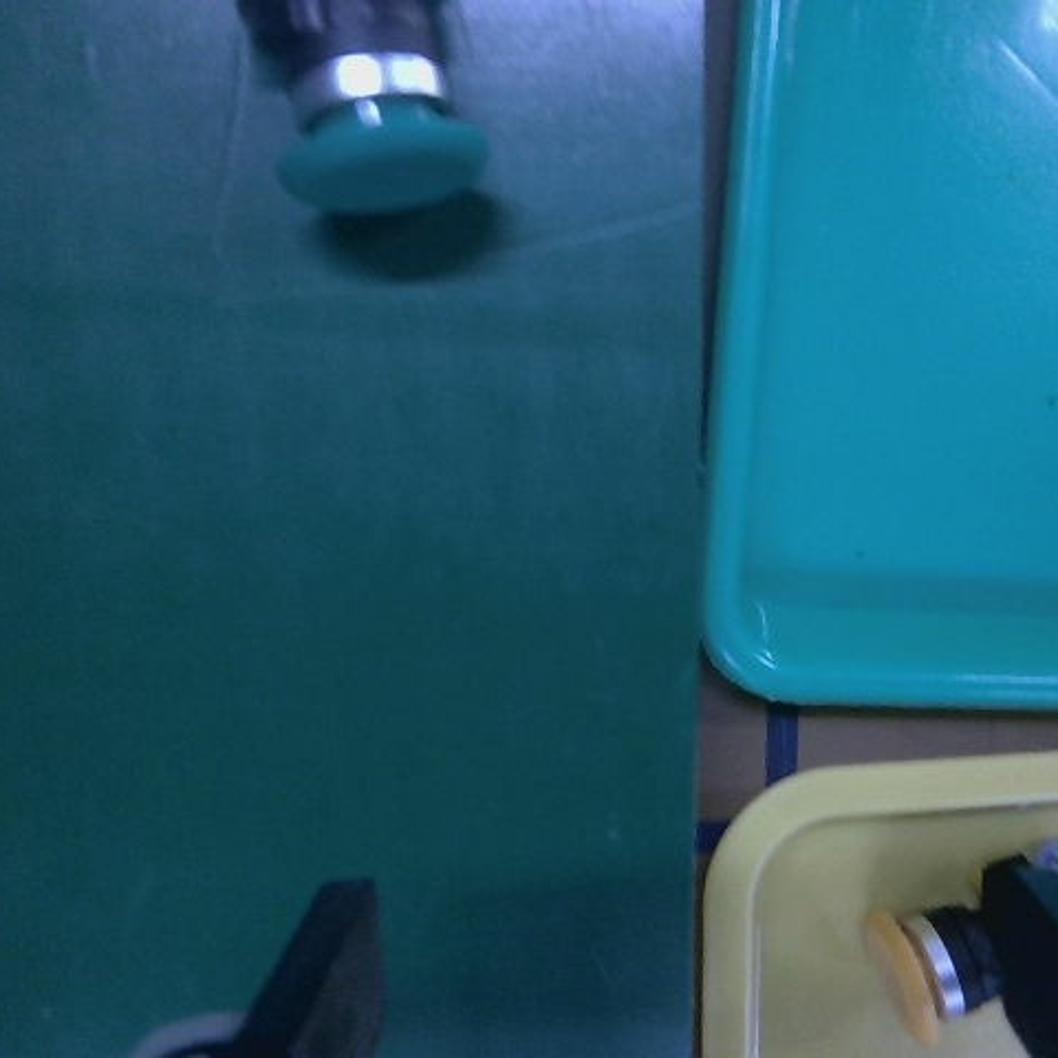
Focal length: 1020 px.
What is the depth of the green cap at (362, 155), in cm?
19.3
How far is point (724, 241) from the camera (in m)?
0.26
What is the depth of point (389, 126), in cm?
18.4
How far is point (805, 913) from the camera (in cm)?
31.3
